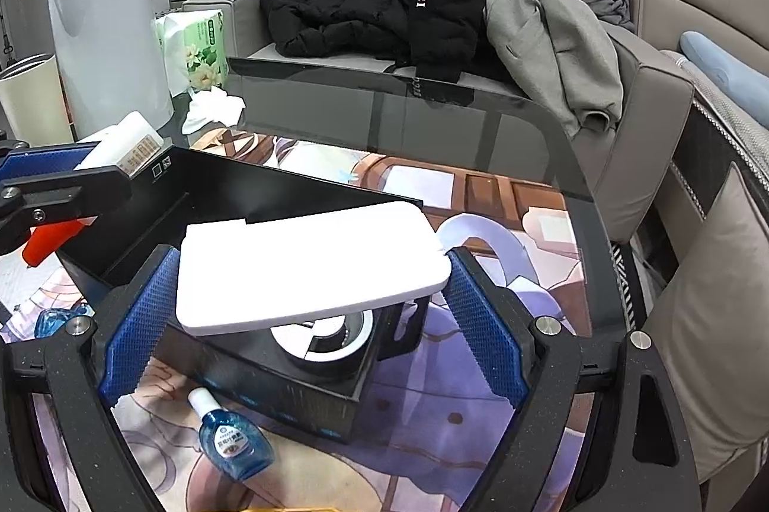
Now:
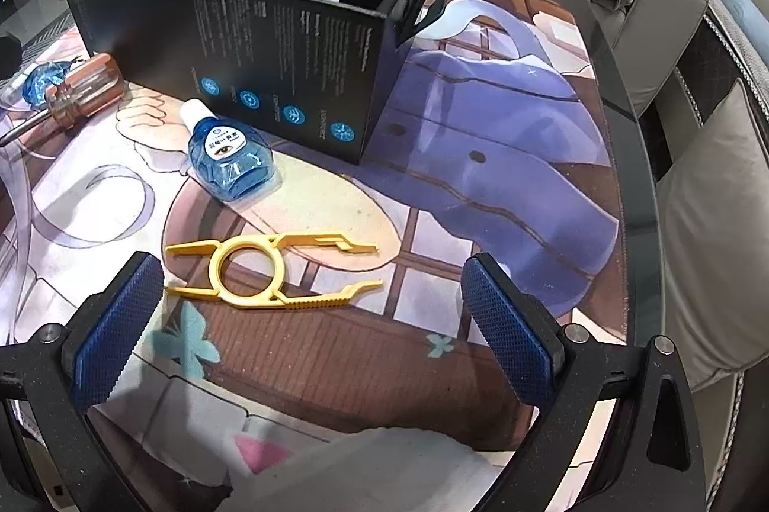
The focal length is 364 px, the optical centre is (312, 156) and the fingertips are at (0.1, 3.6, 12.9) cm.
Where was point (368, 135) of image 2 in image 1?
[355, 418]
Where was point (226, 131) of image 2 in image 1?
[230, 430]
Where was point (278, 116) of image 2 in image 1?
[275, 413]
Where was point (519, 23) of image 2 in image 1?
[507, 234]
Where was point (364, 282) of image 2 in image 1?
out of view
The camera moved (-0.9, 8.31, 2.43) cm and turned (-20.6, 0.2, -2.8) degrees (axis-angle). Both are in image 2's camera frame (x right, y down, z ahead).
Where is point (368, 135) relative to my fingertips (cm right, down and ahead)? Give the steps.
In image 1: (355, 418)
Lens distortion: too large to triangulate
Depth by eye ≈ 15.3 cm
Right of the camera = (x - centre x) × depth / focal length = (368 - 312) × 15.3 / 364 = 2.4 cm
Down from the camera = (y - centre y) × depth / focal length = (135 - 156) × 15.3 / 364 = -0.9 cm
Offset = (right, down, depth) - fingertips = (2.4, -0.9, 15.3) - (0.1, 3.6, 12.9) = (2.3, -4.5, 2.4) cm
Would closing now pinch that exact spot? no
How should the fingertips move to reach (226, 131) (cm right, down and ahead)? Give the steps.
In image 1: (230, 430)
Lens distortion: too large to triangulate
Depth by eye ≈ 14.4 cm
Right of the camera = (x - centre x) × depth / focal length = (226 - 312) × 14.4 / 364 = -3.4 cm
Down from the camera = (y - centre y) × depth / focal length = (131 - 156) × 14.4 / 364 = -1.0 cm
Offset = (right, down, depth) - fingertips = (-3.4, -1.0, 14.4) - (0.1, 3.6, 12.9) = (-3.5, -4.6, 1.5) cm
Would closing now pinch that exact spot? no
